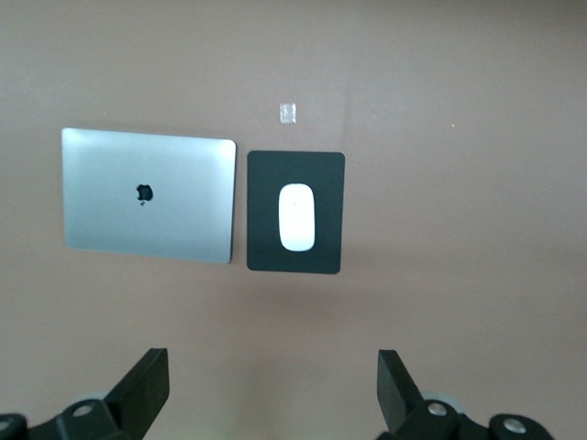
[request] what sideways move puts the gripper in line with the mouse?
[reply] Right 0.4 inches.
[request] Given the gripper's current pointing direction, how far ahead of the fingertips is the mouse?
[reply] 17.3 inches.
